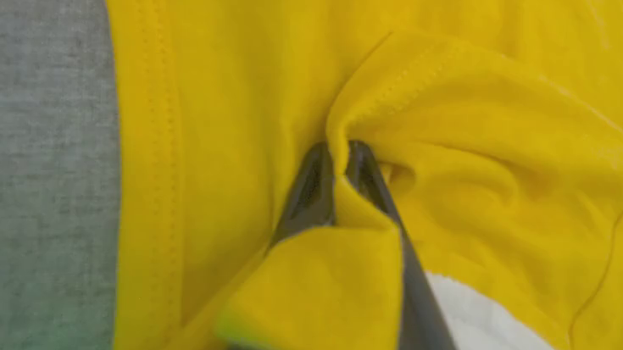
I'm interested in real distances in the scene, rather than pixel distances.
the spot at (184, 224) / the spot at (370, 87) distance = 52 mm
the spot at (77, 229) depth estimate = 81 mm
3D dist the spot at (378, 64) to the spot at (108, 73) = 61 mm
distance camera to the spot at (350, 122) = 95 mm
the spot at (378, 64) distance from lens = 100 mm
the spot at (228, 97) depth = 91 mm
